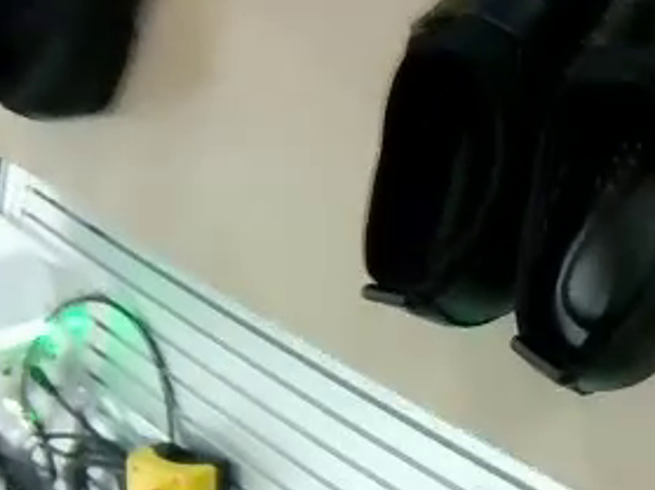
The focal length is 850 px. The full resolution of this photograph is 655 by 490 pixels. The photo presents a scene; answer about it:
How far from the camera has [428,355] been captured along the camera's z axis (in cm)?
43.8

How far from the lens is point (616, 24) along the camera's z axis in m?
0.28

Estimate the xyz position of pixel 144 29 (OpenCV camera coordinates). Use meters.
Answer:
(-0.132, -0.151, 0.580)

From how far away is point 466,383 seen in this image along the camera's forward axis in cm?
42.5

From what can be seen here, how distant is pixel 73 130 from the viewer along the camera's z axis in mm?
638

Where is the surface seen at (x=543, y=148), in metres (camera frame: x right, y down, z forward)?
(0.077, -0.035, 0.298)

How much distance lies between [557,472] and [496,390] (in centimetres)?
5.1

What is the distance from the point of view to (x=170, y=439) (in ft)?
2.57

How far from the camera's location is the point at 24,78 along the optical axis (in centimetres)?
54.9

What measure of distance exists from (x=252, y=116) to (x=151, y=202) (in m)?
0.11

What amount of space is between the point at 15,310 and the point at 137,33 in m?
0.39

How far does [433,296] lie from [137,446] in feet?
1.91

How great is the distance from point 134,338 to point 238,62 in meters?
0.38

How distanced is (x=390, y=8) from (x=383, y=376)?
199 mm

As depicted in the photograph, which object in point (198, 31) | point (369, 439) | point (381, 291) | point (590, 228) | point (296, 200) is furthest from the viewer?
point (369, 439)

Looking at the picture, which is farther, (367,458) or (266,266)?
(367,458)

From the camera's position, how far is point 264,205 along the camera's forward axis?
1.669ft

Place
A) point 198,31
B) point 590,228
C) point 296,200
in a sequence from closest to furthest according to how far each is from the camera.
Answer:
1. point 590,228
2. point 296,200
3. point 198,31

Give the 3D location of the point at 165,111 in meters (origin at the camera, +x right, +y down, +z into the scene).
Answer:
(-0.111, -0.090, 0.565)

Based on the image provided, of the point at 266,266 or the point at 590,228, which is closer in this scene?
the point at 590,228

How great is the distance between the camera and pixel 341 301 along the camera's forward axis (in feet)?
1.55

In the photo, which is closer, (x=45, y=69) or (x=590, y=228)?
(x=590, y=228)

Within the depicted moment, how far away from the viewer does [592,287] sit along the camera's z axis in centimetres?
29.2
